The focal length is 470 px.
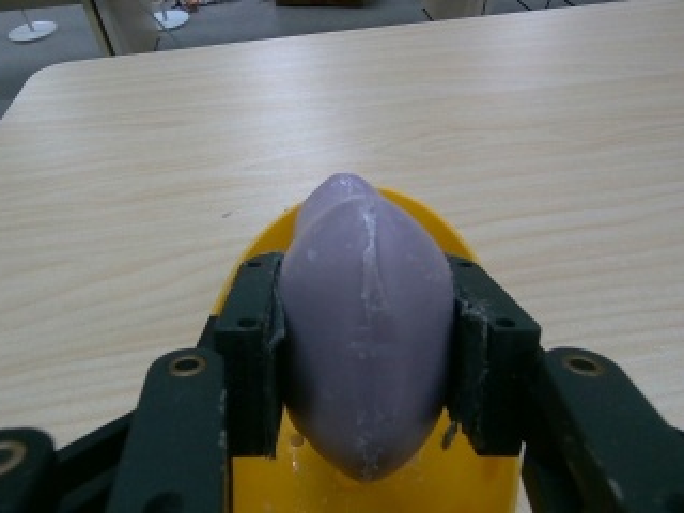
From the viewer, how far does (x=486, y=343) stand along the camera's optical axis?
77 millimetres

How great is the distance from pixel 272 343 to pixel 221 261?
0.137 m

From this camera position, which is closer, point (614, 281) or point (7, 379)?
point (7, 379)

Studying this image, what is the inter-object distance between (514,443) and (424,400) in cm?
1.6

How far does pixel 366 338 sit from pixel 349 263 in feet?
0.041

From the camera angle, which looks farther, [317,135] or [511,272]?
[317,135]

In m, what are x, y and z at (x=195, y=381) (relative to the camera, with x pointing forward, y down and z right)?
(0.066, 0.018, -0.021)

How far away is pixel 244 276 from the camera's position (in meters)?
0.094

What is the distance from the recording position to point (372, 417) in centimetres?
7.7

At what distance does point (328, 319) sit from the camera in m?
0.078

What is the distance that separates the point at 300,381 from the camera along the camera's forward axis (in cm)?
8.3

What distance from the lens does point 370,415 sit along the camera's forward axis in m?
0.077

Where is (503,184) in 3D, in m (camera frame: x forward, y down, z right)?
(0.246, -0.037, 0.084)

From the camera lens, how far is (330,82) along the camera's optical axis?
32.5 centimetres

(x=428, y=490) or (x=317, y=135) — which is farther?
(x=317, y=135)

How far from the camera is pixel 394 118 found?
0.958 ft

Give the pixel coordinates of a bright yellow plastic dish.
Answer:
(422, 219)

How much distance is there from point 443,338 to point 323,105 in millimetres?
250
